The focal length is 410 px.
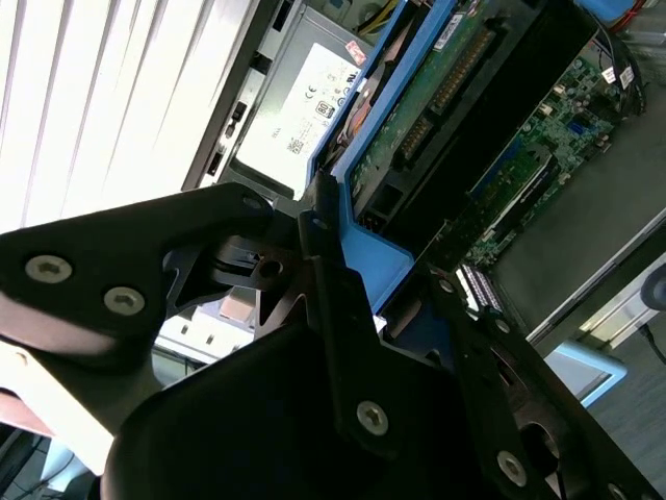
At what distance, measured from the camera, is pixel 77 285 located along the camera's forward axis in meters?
0.07

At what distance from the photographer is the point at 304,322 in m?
0.09

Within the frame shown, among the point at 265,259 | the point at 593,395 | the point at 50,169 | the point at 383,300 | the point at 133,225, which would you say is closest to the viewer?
the point at 133,225

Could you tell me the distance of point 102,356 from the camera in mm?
65

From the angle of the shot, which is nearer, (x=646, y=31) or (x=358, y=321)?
(x=358, y=321)

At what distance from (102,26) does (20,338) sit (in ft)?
1.48

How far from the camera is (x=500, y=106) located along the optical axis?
113mm

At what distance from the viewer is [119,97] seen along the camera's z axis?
17.26 inches

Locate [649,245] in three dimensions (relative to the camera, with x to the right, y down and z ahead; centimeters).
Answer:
(25.6, -0.2, 32.8)

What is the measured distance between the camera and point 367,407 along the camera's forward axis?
0.07 metres

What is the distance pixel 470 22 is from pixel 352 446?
0.367 ft

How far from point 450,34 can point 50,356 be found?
0.428 feet

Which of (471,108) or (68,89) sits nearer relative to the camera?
(471,108)

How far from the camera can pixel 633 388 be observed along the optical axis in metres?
1.85

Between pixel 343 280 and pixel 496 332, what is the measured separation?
0.05 metres

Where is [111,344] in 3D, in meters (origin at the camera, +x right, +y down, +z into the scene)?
(-0.034, 0.015, 0.064)

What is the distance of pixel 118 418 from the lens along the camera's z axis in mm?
62

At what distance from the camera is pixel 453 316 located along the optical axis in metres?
0.11

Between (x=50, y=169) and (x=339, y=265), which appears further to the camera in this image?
(x=50, y=169)

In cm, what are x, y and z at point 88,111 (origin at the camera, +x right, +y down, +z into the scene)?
(-26.5, -14.8, 44.6)

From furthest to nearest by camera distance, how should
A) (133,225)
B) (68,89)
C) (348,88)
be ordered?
(68,89), (348,88), (133,225)

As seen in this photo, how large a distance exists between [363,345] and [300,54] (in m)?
0.24

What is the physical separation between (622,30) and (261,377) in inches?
16.68
